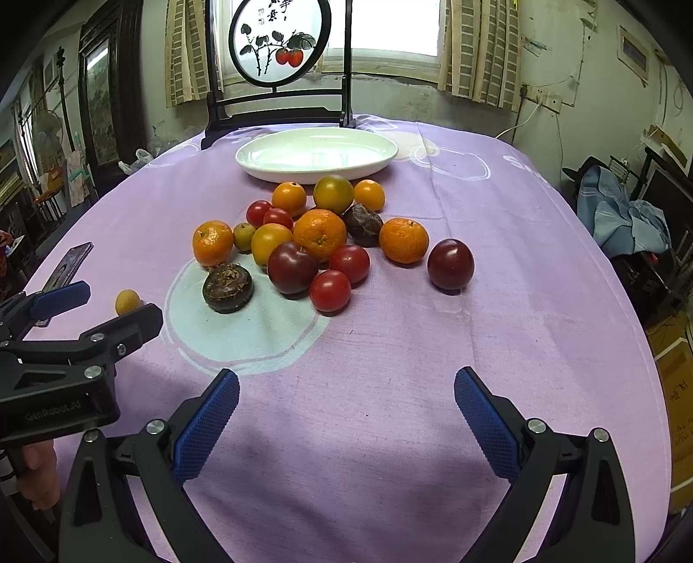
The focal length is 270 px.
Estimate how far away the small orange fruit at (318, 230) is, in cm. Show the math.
Actual span ≈ 4.0 cm
Edges: (301, 217), (339, 247)
Apparent span = sqrt((339 - 301)^2 + (247 - 217)^2) = 48 px
Distance from the camera = focal length * actual span / apparent span = 270 * 4.0 / 48 = 22.5 cm
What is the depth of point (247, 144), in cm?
38.3
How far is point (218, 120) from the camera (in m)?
0.519
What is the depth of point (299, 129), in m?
0.446
